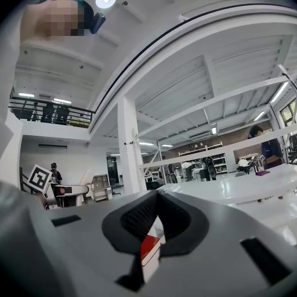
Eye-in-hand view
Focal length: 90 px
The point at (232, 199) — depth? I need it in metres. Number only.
0.459
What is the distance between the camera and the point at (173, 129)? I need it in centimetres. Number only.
118.4
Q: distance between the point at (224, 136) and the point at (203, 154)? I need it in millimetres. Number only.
4782
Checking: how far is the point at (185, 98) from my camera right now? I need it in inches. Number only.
76.1
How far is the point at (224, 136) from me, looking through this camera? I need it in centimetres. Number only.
369.7
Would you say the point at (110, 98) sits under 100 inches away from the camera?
yes
